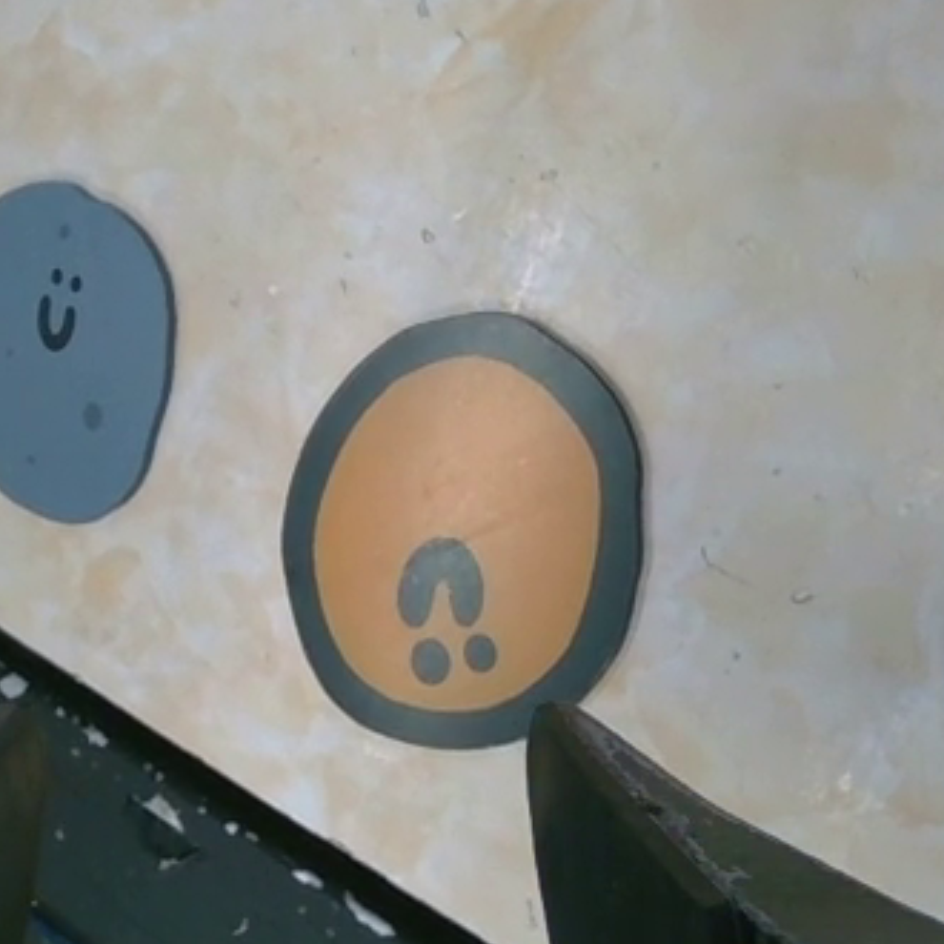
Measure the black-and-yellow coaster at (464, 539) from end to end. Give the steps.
Physical size ≈ 8.8 cm
Endpoints: (463, 316), (463, 748)
Size in the image = 748 - 316 = 432 px
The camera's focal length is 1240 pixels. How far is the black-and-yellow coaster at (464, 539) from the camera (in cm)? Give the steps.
Distance = focal length · physical size / size in the image = 1240 · 8.8 / 432 = 25.3 cm
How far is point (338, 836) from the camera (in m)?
0.280
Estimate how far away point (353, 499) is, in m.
0.269
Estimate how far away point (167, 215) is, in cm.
29.6
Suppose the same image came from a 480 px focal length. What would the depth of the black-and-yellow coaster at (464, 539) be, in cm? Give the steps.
Distance = focal length · physical size / size in the image = 480 · 8.8 / 432 = 9.8 cm
